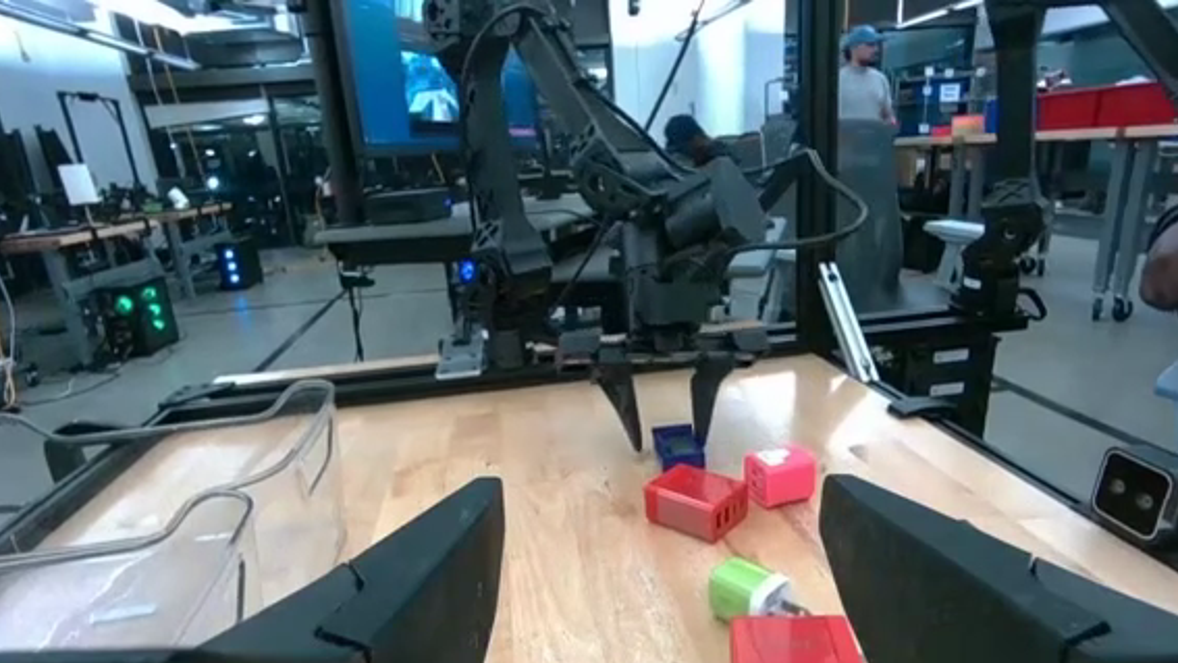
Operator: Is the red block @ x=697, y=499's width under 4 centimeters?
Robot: No.
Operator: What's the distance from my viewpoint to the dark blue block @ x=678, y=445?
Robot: The depth is 54.9 centimeters.
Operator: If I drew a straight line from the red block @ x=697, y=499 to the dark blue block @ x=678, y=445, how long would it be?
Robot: About 11.3 centimeters apart.
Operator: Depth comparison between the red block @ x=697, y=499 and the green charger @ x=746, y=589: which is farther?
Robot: The red block, by depth.
